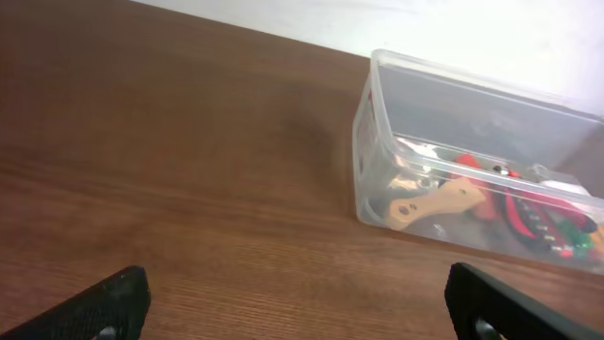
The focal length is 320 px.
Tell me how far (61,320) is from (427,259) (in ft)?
0.921

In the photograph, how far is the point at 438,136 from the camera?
420 millimetres

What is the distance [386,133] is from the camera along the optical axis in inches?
9.42

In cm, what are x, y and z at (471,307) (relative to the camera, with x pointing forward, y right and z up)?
(8.3, 4.5, -3.6)

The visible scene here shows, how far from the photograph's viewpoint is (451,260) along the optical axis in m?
0.291

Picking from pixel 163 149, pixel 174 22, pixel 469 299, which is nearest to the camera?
pixel 469 299

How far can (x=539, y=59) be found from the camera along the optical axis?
1.869ft

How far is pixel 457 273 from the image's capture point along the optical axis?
9.1 cm

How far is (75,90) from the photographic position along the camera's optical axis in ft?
1.124

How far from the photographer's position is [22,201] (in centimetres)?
23.8

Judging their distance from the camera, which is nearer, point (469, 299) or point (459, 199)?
point (469, 299)

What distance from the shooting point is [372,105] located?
0.940 ft

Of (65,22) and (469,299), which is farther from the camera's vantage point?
(65,22)

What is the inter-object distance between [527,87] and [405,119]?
377 millimetres

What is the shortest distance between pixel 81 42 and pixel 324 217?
40.1 centimetres

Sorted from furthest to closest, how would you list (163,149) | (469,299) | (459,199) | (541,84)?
1. (541,84)
2. (163,149)
3. (459,199)
4. (469,299)

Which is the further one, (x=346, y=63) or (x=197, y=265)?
(x=346, y=63)

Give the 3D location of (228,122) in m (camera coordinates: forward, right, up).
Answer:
(0.362, -0.084, 0.055)

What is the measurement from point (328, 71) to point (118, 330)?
19.10 inches

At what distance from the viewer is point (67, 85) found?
1.135 ft

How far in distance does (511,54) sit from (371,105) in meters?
0.442

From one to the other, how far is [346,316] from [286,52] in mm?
427

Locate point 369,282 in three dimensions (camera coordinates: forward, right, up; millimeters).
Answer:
(255, 55, -91)
